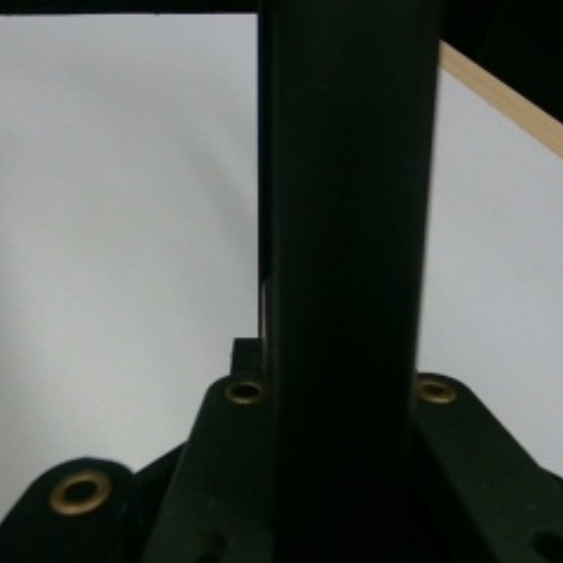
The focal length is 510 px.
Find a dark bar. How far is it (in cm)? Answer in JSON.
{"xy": [355, 48], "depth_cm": 4.2}
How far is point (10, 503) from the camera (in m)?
0.17
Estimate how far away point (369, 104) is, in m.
0.04
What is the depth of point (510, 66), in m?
1.48
